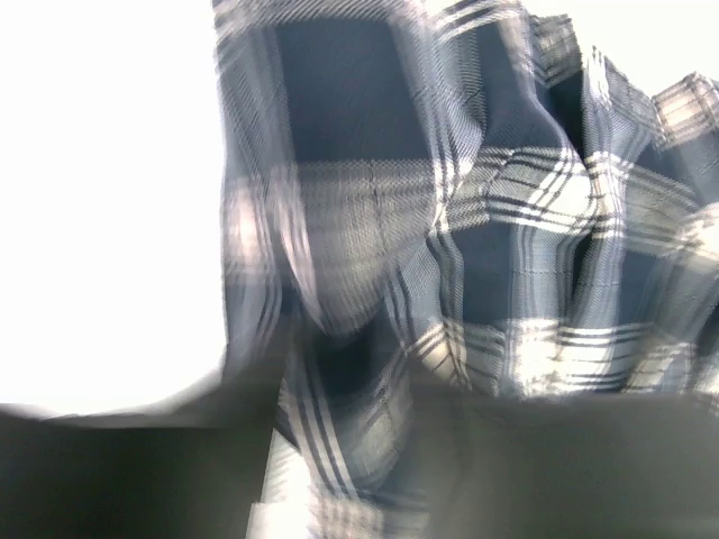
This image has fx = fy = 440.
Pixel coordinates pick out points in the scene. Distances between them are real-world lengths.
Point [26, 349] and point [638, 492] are 28.5 cm apart.
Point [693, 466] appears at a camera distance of 5.2 cm.
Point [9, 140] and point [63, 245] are 6.1 cm apart.
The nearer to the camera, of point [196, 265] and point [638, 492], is point [638, 492].
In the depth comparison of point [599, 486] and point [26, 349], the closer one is point [599, 486].
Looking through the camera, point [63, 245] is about 24.1 cm away.
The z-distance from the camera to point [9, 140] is 23.4 cm.
